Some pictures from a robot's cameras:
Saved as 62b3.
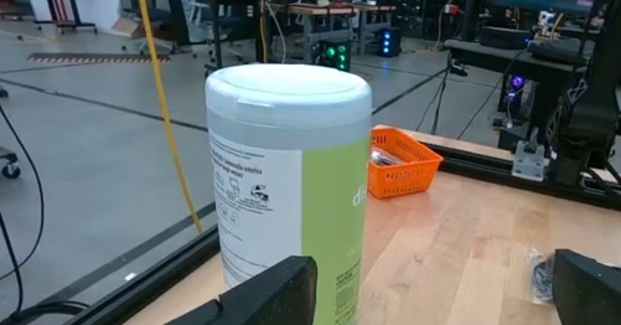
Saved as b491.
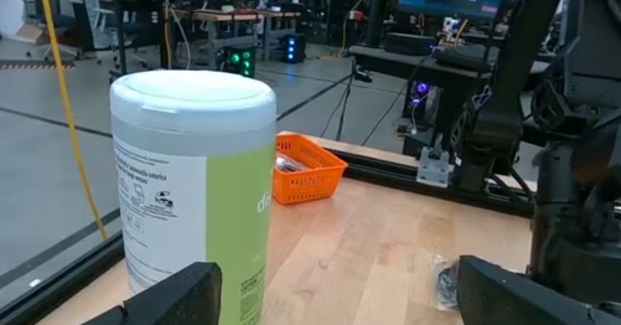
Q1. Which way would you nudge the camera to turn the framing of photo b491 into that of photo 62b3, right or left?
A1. left

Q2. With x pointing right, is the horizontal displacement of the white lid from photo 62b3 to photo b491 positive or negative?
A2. negative

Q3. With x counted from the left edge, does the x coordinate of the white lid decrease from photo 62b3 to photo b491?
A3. yes

